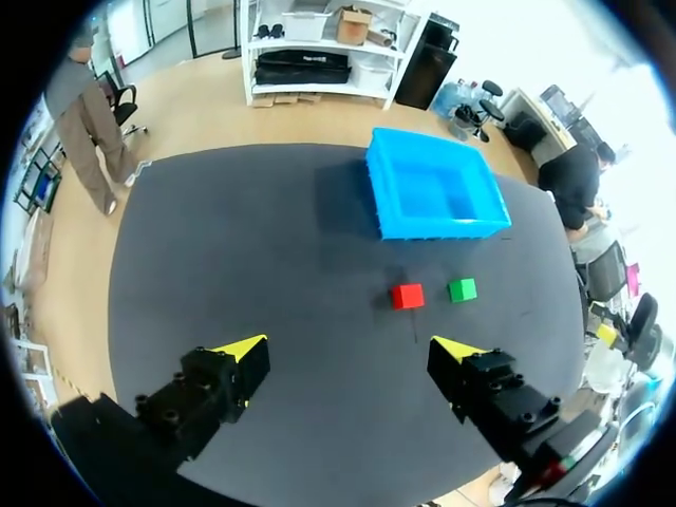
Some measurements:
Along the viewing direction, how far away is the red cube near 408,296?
268 millimetres
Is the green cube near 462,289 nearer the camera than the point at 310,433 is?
no
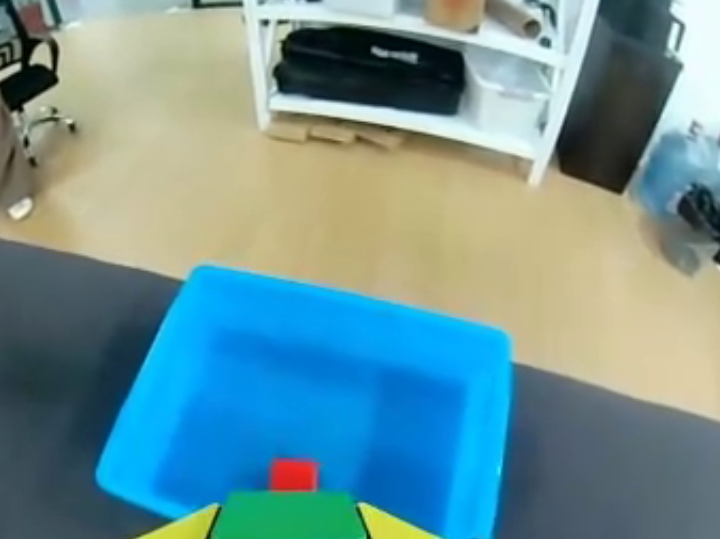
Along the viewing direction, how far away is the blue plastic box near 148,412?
253 millimetres
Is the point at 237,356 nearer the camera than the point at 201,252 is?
yes
